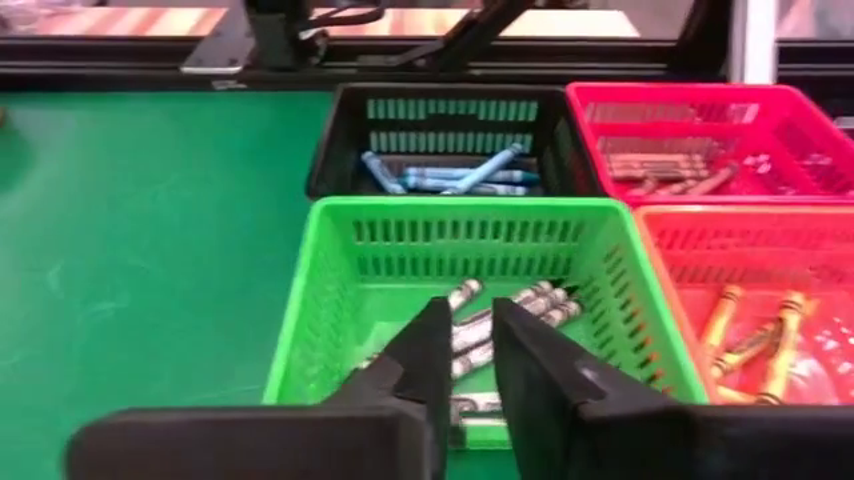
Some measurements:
tcp to the green basket @ column 334, row 267 along the approach axis, how far Answer: Close to 9.8 centimetres.
How far should the hand move laterally to line up with the green basket @ column 334, row 267? Answer: 5.8 centimetres to the left, roughly.
